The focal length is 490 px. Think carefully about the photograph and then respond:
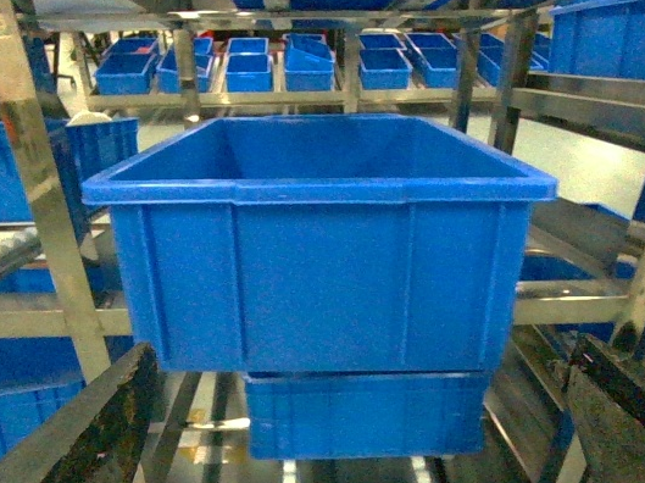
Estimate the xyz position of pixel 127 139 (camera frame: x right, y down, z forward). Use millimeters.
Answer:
(-432, -225, 1097)

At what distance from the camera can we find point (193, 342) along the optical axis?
0.404 m

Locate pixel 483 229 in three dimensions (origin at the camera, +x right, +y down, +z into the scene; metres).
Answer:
(0.119, -0.008, 0.367)

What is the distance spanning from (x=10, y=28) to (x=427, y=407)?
76.8 centimetres

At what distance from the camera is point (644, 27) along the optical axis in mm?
892

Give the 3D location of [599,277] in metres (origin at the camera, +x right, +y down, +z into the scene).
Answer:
(0.364, 0.048, 0.648)

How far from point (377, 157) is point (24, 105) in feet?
1.697

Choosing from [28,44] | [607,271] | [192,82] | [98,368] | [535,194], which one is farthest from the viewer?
[192,82]

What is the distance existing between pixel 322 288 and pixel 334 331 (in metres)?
0.042

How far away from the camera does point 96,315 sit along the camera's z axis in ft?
1.737

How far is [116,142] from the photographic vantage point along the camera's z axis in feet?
3.402

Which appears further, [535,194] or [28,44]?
[28,44]

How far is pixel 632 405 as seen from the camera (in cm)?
8.2

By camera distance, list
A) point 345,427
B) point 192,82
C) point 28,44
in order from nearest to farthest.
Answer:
point 28,44 → point 345,427 → point 192,82

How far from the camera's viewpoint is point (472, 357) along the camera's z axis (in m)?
0.419

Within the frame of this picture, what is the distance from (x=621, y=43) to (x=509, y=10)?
255 mm

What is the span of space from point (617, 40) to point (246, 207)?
952 mm

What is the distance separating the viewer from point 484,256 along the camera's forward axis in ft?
1.238

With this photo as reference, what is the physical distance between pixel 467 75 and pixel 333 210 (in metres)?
0.893

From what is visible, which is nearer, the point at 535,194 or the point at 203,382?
the point at 535,194

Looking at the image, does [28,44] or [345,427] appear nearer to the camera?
[28,44]

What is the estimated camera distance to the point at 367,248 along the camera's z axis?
369 millimetres

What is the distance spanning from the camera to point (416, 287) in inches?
15.19
